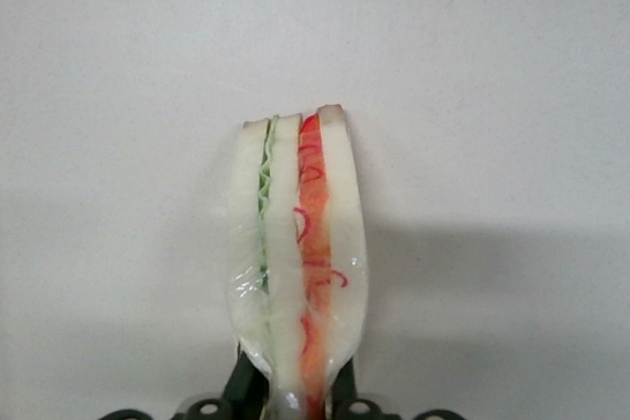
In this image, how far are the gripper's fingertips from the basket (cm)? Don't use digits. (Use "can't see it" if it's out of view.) can't see it
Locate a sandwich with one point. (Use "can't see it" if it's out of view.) (293, 247)
